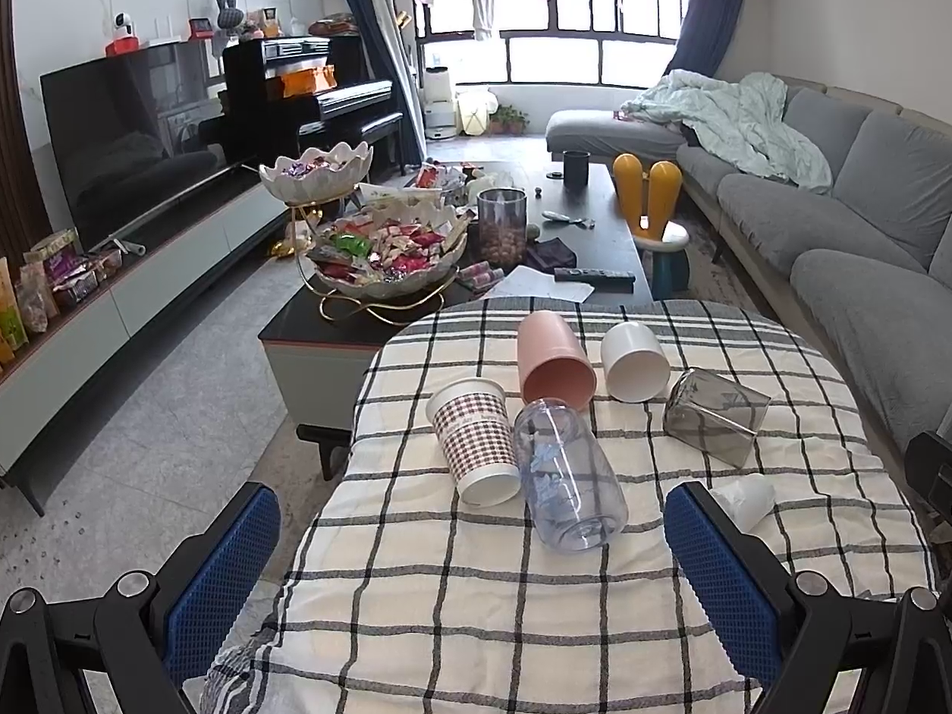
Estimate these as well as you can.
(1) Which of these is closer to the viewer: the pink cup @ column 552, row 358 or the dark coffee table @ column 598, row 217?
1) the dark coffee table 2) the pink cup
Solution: 2
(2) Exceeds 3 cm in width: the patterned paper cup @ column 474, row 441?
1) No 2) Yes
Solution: 2
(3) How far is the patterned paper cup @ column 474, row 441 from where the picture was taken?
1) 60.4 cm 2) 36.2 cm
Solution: 2
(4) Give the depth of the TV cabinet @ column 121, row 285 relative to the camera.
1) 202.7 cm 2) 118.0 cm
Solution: 2
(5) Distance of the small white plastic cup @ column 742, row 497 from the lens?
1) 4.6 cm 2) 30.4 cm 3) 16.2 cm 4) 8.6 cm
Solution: 2
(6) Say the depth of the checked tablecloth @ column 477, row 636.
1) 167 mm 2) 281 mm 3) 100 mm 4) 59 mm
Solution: 2
